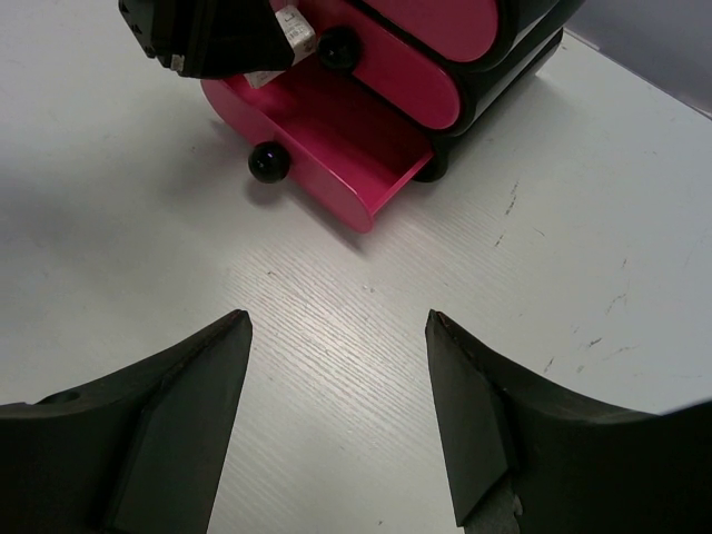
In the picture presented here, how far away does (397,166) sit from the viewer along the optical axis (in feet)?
1.177

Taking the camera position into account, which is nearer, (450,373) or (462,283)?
(450,373)

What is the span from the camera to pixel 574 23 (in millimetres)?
465

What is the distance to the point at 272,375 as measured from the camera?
0.300 meters

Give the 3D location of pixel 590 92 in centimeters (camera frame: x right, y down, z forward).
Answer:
(23.2, -18.0, 42.9)

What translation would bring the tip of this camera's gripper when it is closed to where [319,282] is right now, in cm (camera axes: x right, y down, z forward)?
(-2.1, -1.0, 17.9)

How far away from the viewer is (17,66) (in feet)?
1.208

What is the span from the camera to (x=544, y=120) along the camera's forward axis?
1.341ft

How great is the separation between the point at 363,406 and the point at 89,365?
18.6 centimetres

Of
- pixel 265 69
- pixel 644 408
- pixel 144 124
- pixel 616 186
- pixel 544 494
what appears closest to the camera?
pixel 544 494

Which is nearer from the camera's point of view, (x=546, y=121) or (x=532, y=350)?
(x=532, y=350)

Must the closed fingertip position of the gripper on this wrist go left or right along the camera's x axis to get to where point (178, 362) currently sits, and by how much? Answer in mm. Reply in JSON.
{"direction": "left", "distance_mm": 33}

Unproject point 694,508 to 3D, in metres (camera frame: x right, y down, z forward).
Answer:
(0.030, 0.021, 0.038)

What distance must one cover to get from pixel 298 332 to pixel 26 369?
0.591 feet

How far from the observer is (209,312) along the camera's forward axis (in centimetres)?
31.1

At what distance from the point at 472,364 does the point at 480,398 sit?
1.0cm

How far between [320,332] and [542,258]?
0.625 feet

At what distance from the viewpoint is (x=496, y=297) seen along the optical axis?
339 mm

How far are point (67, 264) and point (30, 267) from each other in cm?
2.4

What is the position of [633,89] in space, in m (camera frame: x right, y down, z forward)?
(0.281, -0.187, 0.436)

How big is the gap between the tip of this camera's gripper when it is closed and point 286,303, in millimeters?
176

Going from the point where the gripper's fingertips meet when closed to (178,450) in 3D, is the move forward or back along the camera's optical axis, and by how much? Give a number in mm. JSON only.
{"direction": "back", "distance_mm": 58}

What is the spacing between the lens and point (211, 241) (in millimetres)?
330

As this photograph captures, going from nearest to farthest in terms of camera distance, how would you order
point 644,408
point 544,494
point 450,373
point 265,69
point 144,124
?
point 544,494, point 450,373, point 265,69, point 644,408, point 144,124

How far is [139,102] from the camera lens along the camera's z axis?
36.8 cm

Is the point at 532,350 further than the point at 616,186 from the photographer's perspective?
No

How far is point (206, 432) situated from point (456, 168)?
1.068 feet
